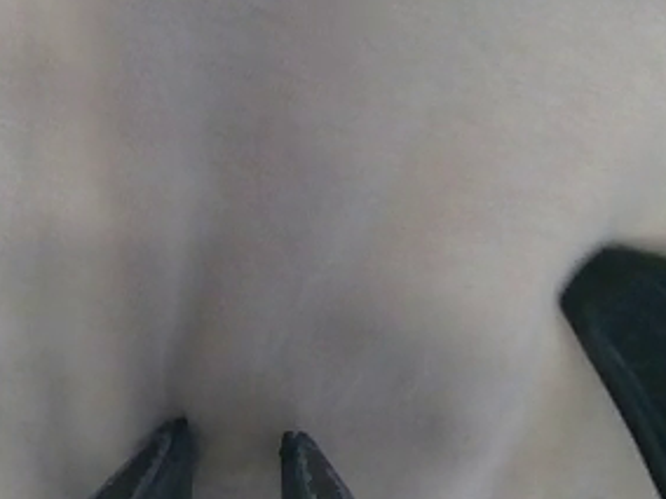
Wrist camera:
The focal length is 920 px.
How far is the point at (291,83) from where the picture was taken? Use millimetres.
134 millimetres

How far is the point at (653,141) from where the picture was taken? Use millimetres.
158 millimetres

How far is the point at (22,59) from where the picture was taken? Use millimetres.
121 millimetres

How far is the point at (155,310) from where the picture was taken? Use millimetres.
139 millimetres

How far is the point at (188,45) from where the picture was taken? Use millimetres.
128 millimetres

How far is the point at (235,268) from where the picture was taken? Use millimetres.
141 millimetres

